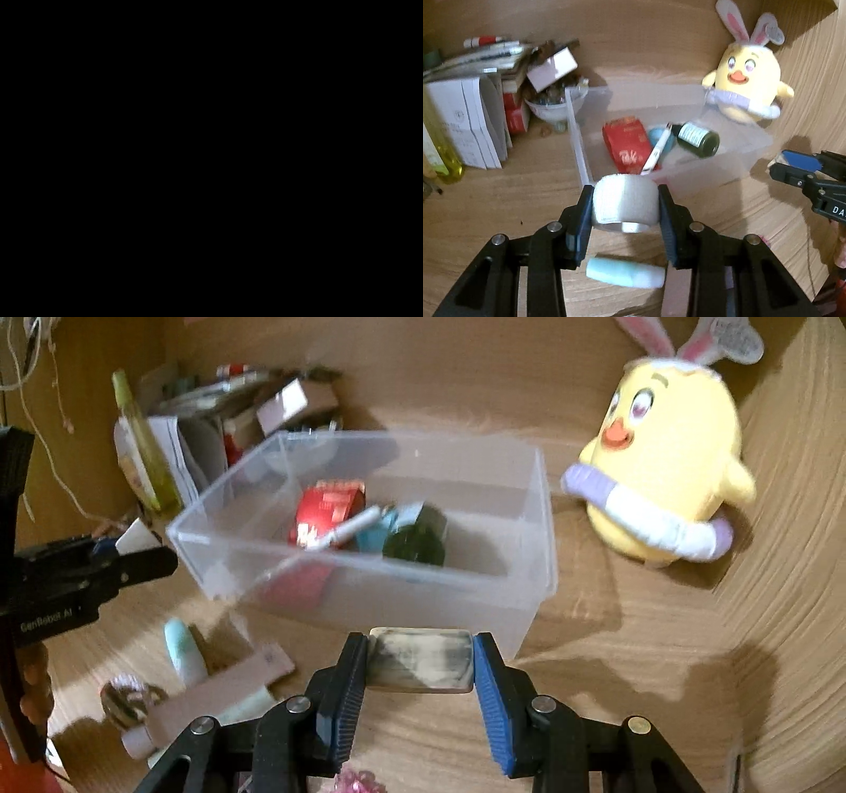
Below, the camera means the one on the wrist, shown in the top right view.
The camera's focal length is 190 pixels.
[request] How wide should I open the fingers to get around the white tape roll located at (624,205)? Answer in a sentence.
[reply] To grasp the white tape roll located at (624,205), the gripper must open about 3.5 cm.
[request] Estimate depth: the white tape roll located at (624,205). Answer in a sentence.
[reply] Looking through the camera, the white tape roll located at (624,205) is about 9.2 cm away.
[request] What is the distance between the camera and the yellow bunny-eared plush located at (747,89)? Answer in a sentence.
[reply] The yellow bunny-eared plush located at (747,89) lies at roughly 30.7 cm from the camera.
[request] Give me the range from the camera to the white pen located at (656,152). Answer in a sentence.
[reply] The white pen located at (656,152) has a depth from the camera of 24.1 cm.
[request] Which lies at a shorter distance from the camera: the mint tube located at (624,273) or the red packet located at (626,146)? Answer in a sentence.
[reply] Looking at the mint tube located at (624,273) and the red packet located at (626,146), what sits nearer the lens is the mint tube.
